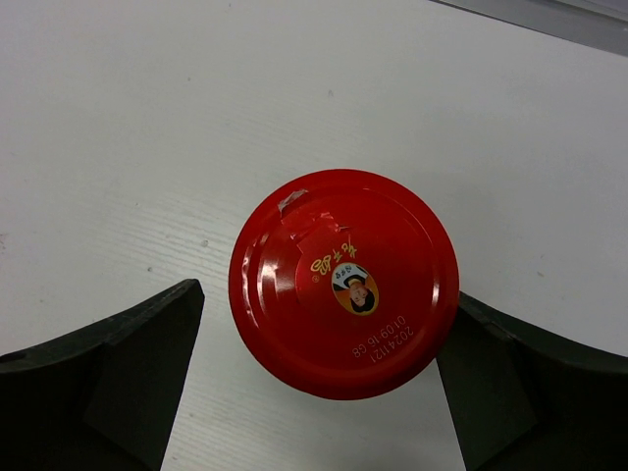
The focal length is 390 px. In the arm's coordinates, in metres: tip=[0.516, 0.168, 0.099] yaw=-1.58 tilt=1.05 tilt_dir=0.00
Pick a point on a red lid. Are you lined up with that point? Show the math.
Red lid: at (343, 272)
Going straight down, the gripper lands at: (310, 288)
Offset right in the picture ≈ 0.010 m
Offset up in the picture ≈ 0.001 m
Picture right, in the arm's axes = (cos(yaw), sin(yaw)) = (cos(-1.58), sin(-1.58)) = (-0.009, -1.000)
Picture up, in the arm's axes = (-sin(yaw), cos(yaw)) = (1.000, -0.009)
Move = offset right × picture right + offset up × picture up = 0.010 × (-0.009, -1.000) + 0.001 × (1.000, -0.009) = (0.001, -0.010) m
New position = tip + move = (0.516, 0.168) + (0.001, -0.010) = (0.517, 0.158) m
Distance to move = √(0.001² + (-0.010)²) = 0.010 m
Lined up (within 0.02 m)? 0.010 < 0.02, so yes
